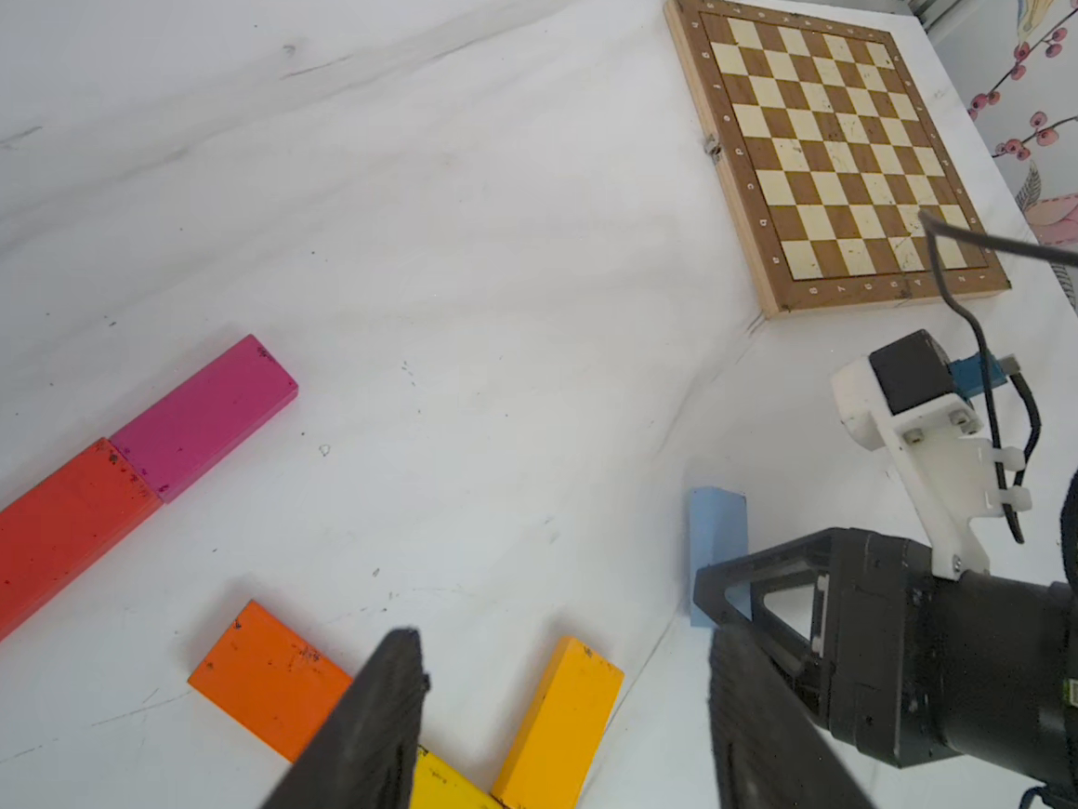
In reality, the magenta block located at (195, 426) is 1.2 inches wide.
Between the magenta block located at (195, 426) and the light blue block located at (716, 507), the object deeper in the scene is the light blue block.
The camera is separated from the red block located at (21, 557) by 8.0 inches.
